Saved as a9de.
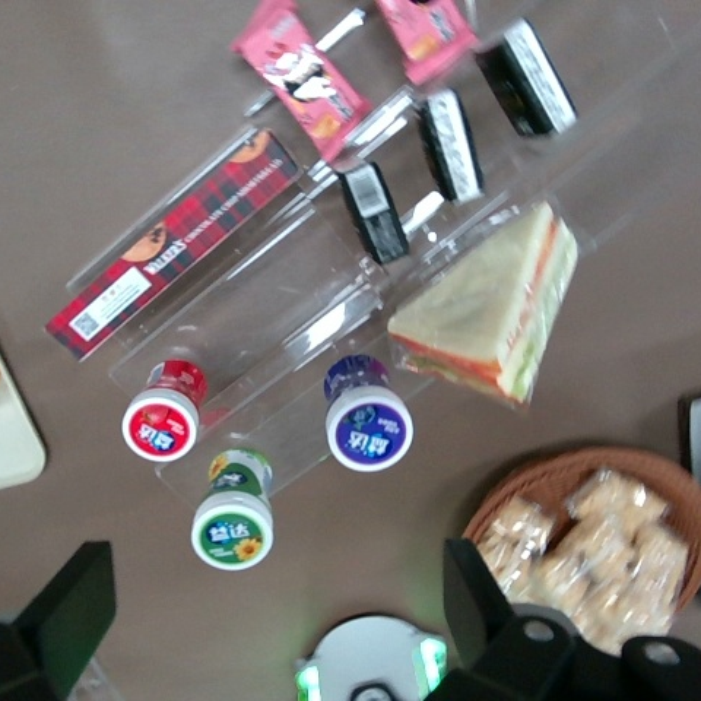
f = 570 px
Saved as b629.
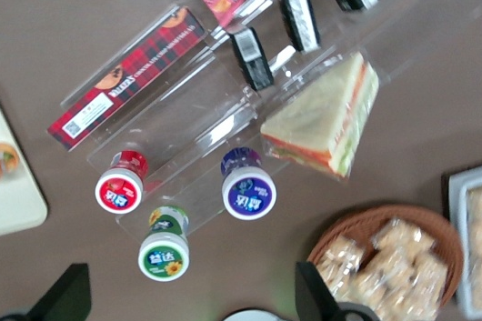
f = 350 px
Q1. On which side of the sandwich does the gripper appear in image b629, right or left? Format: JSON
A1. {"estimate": "left"}

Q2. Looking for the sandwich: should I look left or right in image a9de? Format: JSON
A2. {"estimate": "right"}

